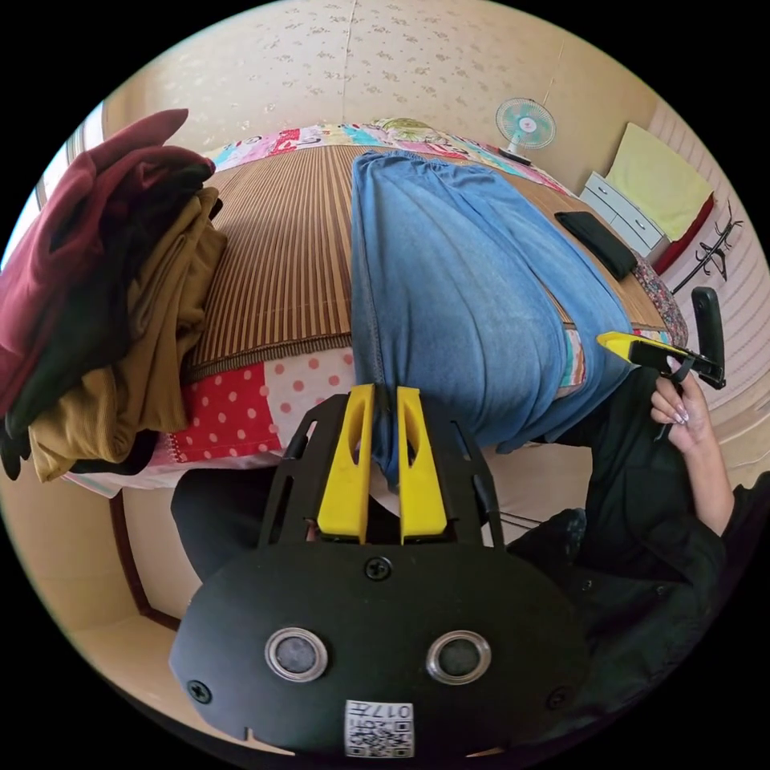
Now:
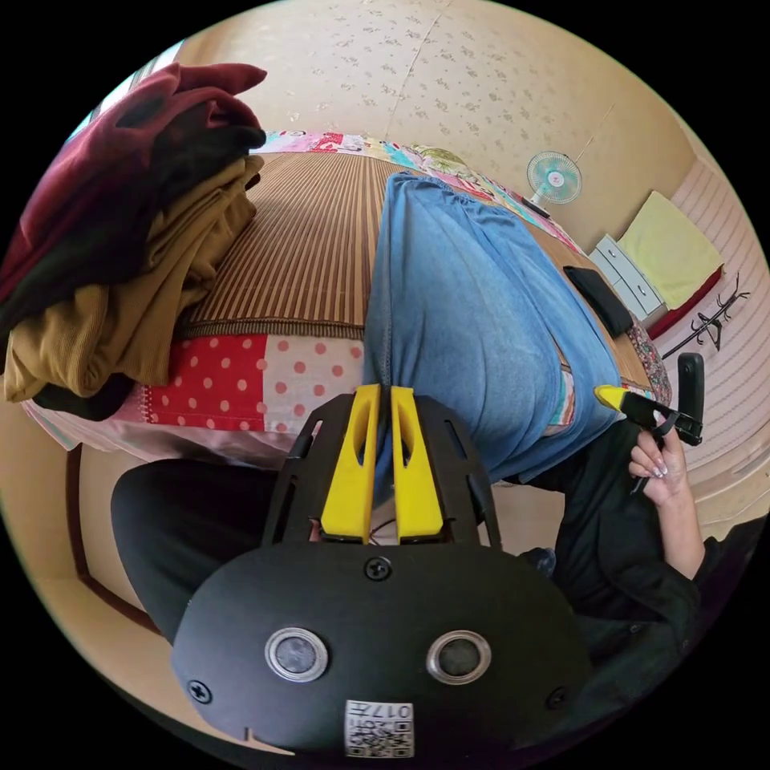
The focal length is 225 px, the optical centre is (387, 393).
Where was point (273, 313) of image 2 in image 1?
[264, 339]
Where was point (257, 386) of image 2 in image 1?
[265, 410]
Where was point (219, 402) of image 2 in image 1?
[235, 432]
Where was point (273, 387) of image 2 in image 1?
[279, 408]
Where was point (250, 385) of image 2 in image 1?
[258, 411]
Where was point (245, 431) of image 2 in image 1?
[264, 451]
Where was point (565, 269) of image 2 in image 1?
[556, 216]
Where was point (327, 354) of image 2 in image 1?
[321, 367]
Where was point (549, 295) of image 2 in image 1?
[542, 249]
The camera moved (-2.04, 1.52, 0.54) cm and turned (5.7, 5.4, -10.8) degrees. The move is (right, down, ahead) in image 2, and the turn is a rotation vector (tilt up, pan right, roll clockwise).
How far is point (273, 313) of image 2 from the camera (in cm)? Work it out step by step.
In image 1: (264, 339)
Lens distortion: too large to triangulate
Estimated depth ~ 16.3 cm
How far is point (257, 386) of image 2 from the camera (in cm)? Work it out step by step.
In image 1: (265, 410)
Lens distortion: too large to triangulate
Estimated depth ~ 15.0 cm
